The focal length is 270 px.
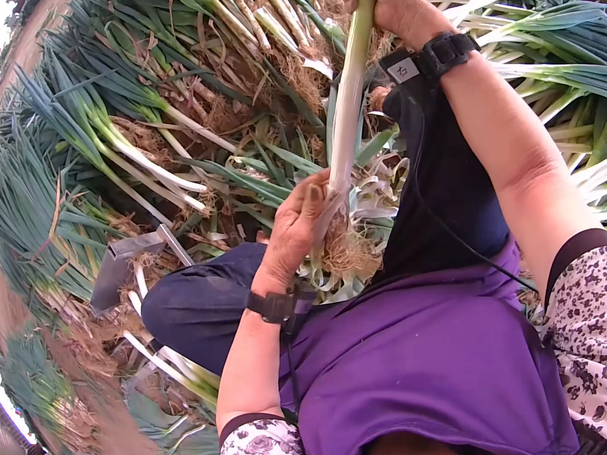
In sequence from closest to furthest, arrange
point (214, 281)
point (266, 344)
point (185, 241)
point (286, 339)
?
point (266, 344), point (286, 339), point (214, 281), point (185, 241)

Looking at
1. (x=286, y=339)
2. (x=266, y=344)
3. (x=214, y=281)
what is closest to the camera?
(x=266, y=344)

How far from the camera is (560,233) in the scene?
14.4 cm

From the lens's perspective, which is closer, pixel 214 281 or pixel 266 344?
pixel 266 344

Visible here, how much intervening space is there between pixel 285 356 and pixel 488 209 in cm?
34.5

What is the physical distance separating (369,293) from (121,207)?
924 millimetres

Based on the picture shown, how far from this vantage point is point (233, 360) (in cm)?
31.0

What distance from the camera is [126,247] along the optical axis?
553mm

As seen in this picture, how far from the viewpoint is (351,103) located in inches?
11.21

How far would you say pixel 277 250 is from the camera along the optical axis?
321 millimetres

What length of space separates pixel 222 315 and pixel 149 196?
0.692 metres

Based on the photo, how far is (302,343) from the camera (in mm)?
370

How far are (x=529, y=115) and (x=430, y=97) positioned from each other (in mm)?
112

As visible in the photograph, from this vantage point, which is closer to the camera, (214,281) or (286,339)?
(286,339)

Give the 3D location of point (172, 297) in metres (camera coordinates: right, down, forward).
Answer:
(-0.218, 0.112, 0.403)

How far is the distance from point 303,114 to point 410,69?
473 mm

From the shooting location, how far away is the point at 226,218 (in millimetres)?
821

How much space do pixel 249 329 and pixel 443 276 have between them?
0.807 ft

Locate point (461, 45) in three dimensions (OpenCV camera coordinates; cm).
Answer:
(14.8, -18.0, 18.9)

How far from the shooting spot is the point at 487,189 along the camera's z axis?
0.268 meters

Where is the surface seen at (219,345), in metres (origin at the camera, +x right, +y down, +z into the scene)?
(-0.134, 0.182, 0.386)

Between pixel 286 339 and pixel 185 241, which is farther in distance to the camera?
pixel 185 241

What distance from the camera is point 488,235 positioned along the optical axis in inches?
11.05
